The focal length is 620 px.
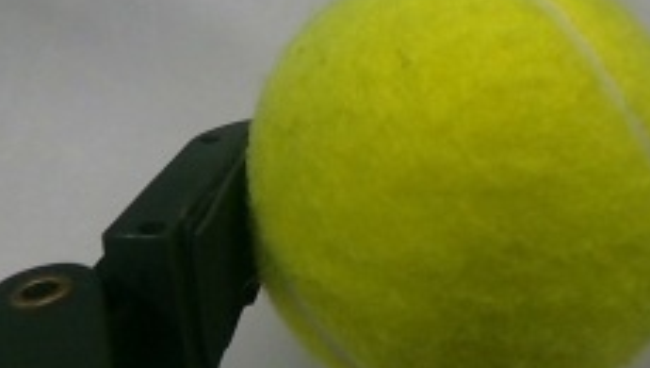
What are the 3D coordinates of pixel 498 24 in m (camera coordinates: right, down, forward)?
(0.017, -0.016, 0.059)

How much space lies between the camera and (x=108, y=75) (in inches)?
8.04

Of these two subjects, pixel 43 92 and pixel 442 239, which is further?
pixel 43 92

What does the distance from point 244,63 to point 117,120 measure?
0.138 ft

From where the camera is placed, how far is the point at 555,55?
0.057m

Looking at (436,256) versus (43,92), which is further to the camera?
(43,92)

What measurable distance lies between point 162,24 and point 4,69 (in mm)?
50

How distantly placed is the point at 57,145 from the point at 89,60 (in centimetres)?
3.7

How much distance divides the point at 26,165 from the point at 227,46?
0.069m

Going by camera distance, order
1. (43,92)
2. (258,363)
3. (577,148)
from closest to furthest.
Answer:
(577,148)
(258,363)
(43,92)

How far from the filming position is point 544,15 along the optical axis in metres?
0.059

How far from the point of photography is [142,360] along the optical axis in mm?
73

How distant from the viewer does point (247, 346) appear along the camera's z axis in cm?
14.3

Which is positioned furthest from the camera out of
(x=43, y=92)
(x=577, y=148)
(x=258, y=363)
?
(x=43, y=92)

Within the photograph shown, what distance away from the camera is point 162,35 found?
215mm

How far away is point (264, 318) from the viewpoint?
145mm

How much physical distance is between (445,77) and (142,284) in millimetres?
39

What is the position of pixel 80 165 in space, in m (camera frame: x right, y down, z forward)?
(-0.067, -0.005, 0.181)

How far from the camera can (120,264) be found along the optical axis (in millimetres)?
69

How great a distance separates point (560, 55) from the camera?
57 mm

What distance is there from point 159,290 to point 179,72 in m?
0.145

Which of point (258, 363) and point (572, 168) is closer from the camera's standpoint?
point (572, 168)

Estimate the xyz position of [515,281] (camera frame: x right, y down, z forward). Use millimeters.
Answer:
(19, 10, 59)
